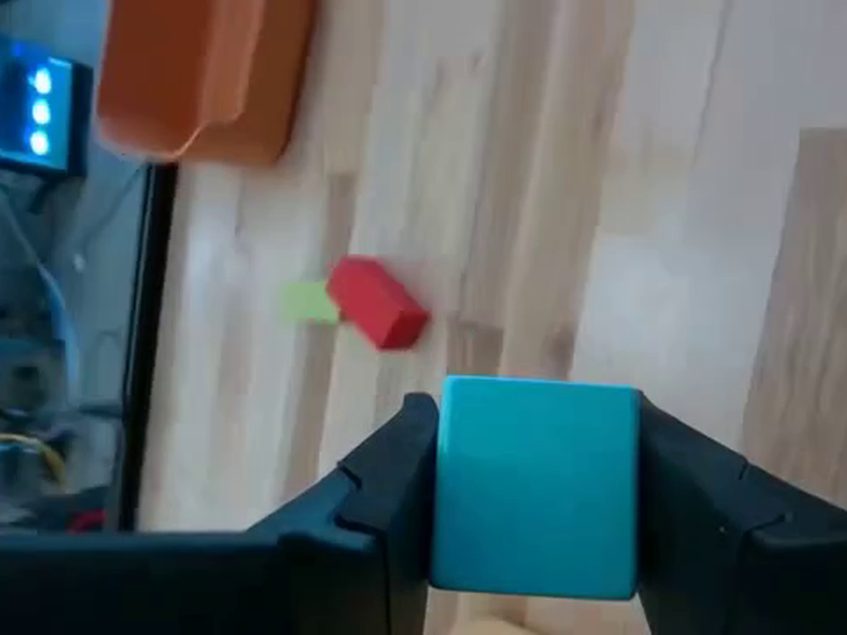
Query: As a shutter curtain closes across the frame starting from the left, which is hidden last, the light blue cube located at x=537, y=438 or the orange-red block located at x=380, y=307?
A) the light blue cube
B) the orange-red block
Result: A)
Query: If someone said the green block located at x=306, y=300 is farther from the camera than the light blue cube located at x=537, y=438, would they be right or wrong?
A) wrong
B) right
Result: B)
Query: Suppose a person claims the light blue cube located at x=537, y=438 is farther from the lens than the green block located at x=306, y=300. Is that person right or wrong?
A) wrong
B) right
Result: A)
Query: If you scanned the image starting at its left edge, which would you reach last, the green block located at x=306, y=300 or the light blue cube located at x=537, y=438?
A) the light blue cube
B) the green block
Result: A)
